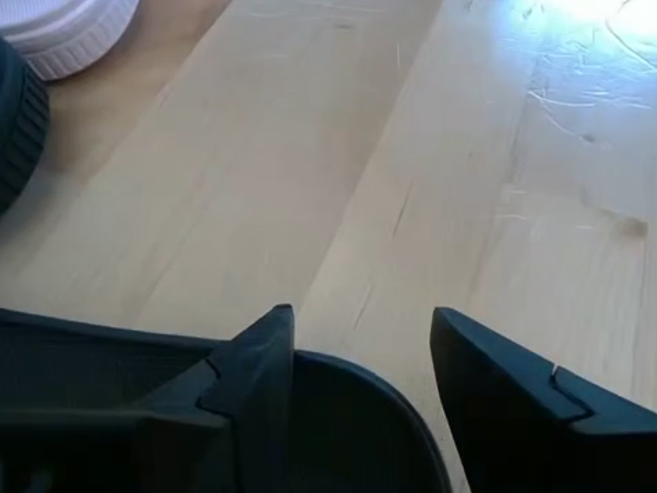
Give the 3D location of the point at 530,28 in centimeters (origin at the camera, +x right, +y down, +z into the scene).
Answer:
(8.2, -8.9, 18.5)

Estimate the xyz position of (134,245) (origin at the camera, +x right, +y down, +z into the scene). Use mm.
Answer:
(-59, 0, 135)

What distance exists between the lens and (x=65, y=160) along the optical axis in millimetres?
154

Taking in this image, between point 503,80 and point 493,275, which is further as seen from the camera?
point 503,80

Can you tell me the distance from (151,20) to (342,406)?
176mm

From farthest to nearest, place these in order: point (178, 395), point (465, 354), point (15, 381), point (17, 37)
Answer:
point (17, 37) > point (15, 381) > point (465, 354) > point (178, 395)

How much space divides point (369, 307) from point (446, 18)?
0.132m

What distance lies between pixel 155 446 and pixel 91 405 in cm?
8.4

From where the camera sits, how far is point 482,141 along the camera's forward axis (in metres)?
0.158

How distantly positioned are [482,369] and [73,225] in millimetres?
125

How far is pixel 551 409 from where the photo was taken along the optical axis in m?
0.061

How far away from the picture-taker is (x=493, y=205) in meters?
0.146

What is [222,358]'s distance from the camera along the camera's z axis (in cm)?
7.6

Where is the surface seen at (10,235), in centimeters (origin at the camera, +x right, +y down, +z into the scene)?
(-10.2, -0.4, 13.8)

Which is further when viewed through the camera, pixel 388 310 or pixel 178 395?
pixel 388 310

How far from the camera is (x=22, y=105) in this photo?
0.147 m

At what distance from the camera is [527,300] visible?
0.131 m

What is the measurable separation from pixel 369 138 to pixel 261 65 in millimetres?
55

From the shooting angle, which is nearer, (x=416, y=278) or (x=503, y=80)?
(x=416, y=278)

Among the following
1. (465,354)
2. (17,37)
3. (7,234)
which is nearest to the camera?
(465,354)

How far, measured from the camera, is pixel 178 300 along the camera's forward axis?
12.7 cm

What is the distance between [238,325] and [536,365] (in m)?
0.077

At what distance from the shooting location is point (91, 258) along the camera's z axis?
0.132 meters
